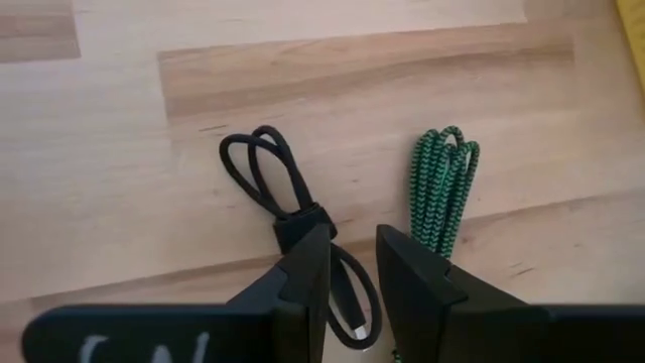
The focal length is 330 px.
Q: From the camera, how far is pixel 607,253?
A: 0.171 meters
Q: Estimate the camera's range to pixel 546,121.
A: 0.163 meters
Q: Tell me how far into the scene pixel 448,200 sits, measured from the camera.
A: 0.146 meters
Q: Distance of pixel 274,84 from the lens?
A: 0.141 meters
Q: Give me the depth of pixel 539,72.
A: 0.162 meters
